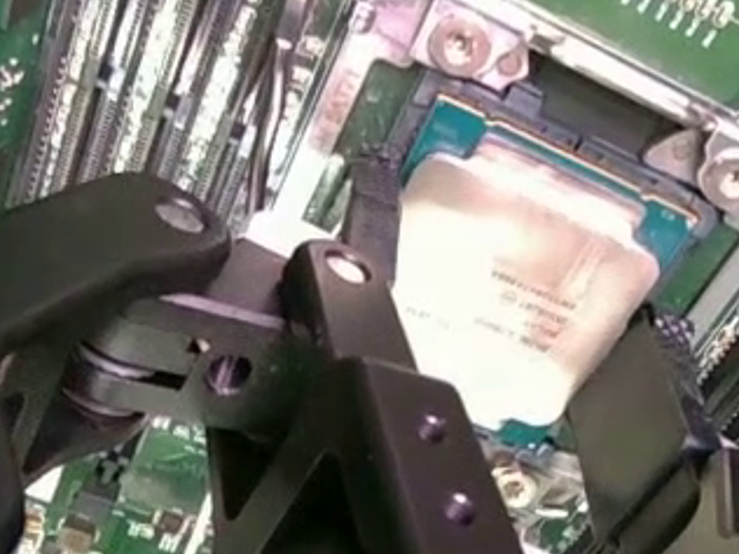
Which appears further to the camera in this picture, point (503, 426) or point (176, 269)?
point (503, 426)

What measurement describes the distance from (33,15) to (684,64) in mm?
90

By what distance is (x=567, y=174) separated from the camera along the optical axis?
0.457 feet

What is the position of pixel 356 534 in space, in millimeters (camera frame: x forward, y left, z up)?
(77, 1, -22)

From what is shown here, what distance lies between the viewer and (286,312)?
0.109 meters

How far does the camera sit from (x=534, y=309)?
0.489ft

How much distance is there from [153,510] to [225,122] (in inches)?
3.41

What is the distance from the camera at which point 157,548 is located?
0.194 meters

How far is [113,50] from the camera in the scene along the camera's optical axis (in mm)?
139

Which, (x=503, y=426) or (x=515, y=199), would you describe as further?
(x=503, y=426)

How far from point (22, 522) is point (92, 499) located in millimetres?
130

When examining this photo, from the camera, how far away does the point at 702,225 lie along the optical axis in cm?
14.5

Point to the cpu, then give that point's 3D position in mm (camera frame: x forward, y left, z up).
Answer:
[518,262], at (145, -23, 2)

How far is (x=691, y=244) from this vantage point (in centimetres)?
14.7

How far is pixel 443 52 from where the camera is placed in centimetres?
13.4

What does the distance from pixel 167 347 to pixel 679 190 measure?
0.275 ft

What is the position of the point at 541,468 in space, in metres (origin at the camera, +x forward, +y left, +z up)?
(0.168, -0.032, -0.035)

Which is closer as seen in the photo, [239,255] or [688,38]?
[239,255]
